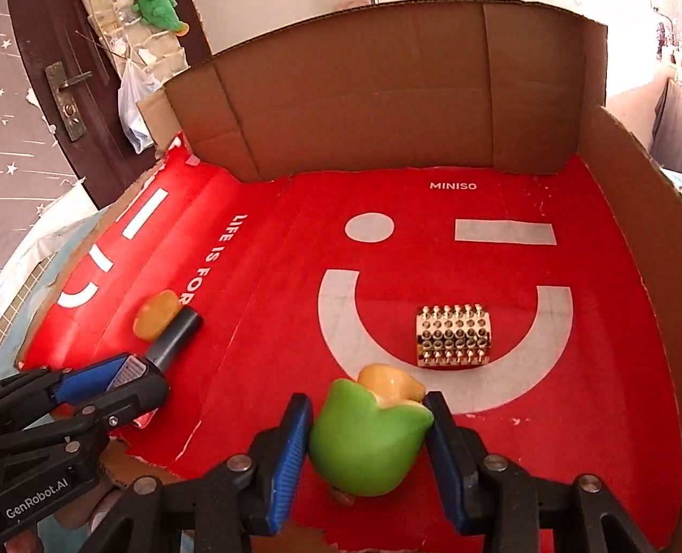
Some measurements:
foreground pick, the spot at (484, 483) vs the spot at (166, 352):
spot at (484, 483)
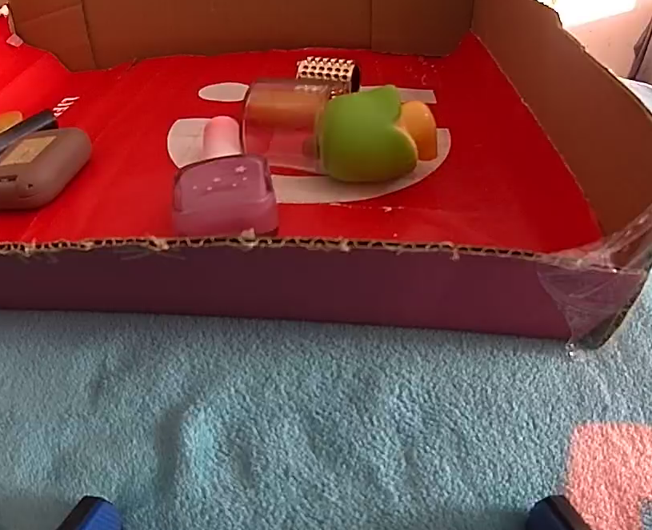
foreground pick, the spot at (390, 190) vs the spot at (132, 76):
spot at (390, 190)
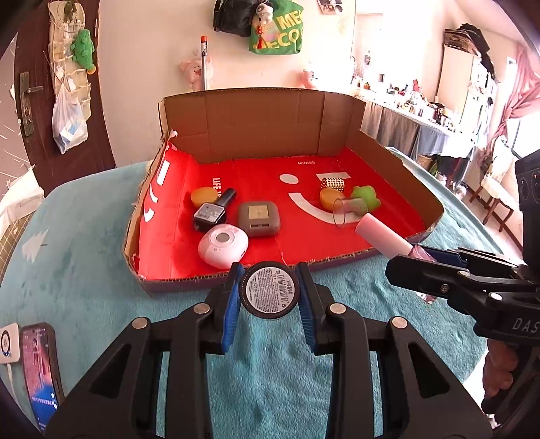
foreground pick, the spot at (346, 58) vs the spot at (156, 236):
spot at (156, 236)
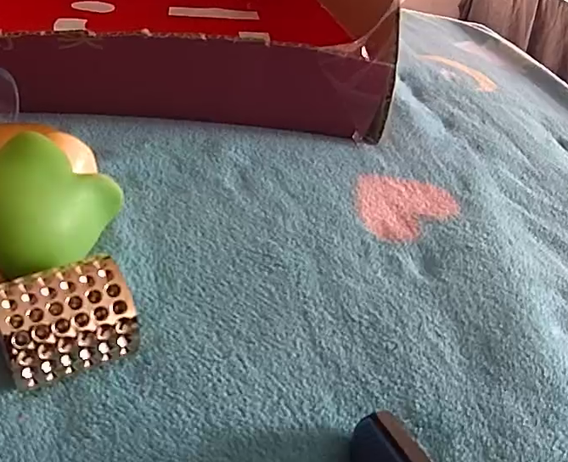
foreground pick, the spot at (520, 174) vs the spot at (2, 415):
spot at (2, 415)
